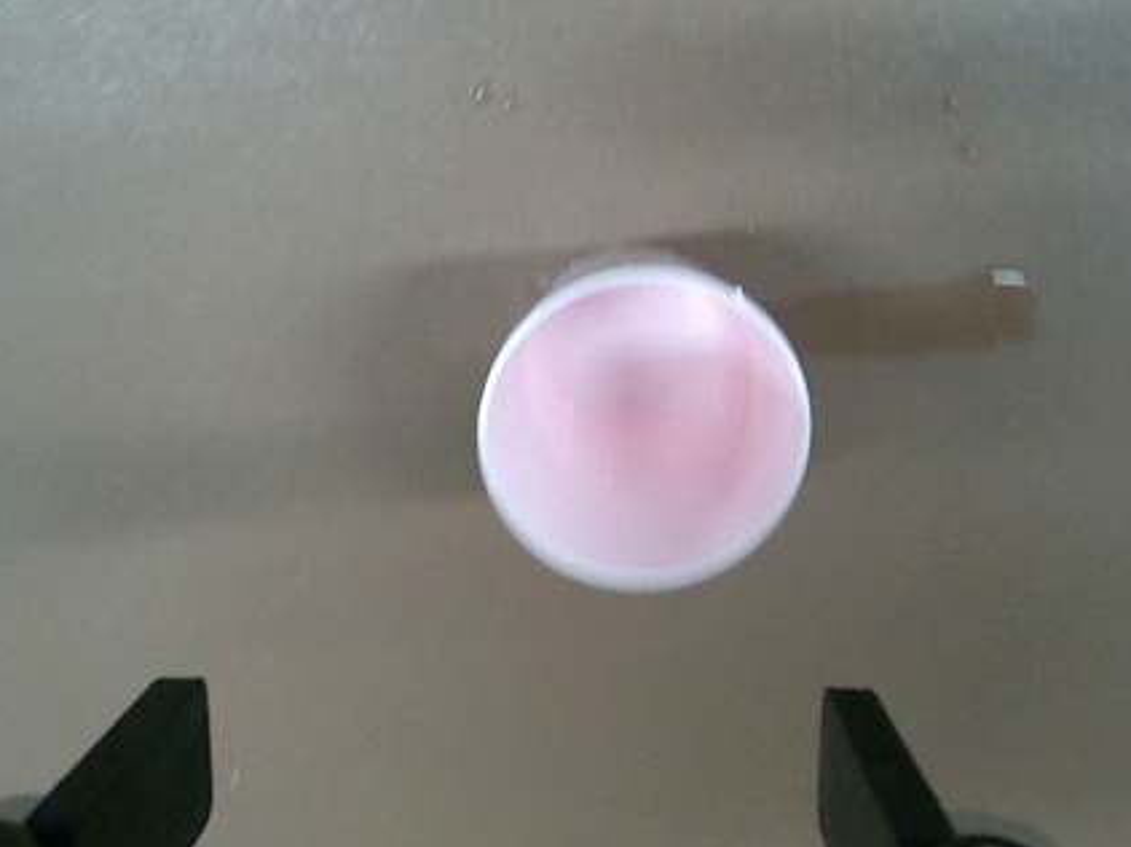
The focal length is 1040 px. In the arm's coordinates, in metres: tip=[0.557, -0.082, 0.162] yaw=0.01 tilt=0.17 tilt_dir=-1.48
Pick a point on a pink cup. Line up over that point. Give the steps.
Pink cup: pixel (647, 408)
Where the gripper would land: (532, 526)
Error right in the picture ≈ 0.033 m
Error up in the picture ≈ 0.003 m
Picture right, in the arm's axes = (cos(yaw), sin(yaw)) = (cos(0.01), sin(0.01)) = (1.000, 0.010)
Picture up, in the arm's axes = (-sin(yaw), cos(yaw)) = (-0.010, 1.000)
Move = error right * picture right + error up * picture up = 0.033 * (1.000, 0.010) + 0.003 * (-0.010, 1.000) = (0.033, 0.003) m
New position = tip + move = (0.557, -0.082) + (0.033, 0.003) = (0.590, -0.079) m
Length of the move = sqrt(0.033^2 + 0.003^2) = 0.033 m
Lined up before the move (within 0.02 m)? 0.033 >= 0.02, so no
